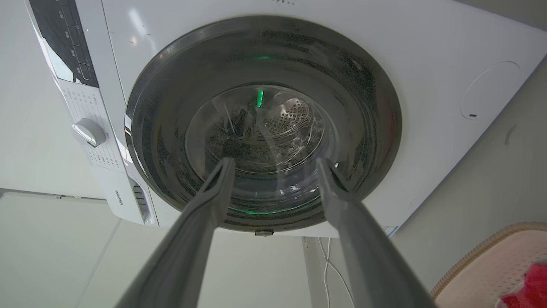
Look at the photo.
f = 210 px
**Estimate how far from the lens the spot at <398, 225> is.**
0.621 metres

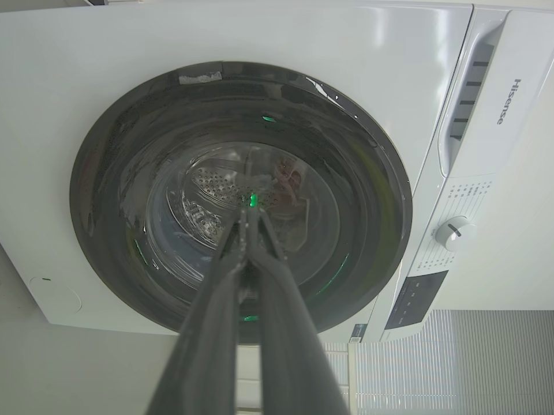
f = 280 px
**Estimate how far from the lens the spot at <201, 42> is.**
0.308 metres

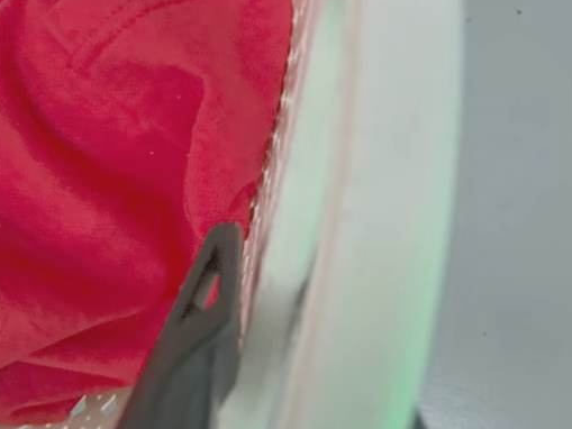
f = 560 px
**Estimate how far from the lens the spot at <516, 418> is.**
0.232 metres

